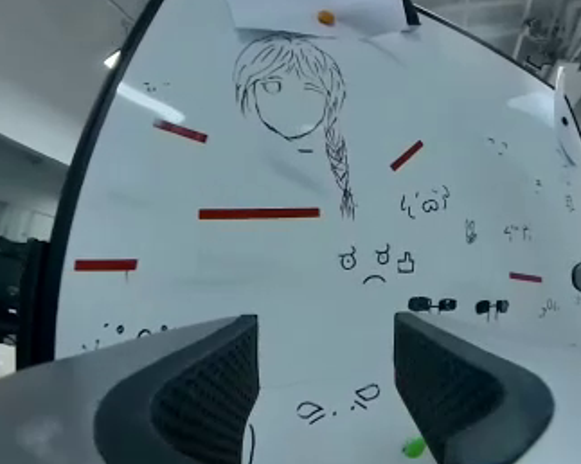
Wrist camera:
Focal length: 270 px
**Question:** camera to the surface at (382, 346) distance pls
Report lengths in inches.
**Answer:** 11.4 in.

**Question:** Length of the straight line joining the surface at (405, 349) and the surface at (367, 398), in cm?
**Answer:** 23.8 cm.

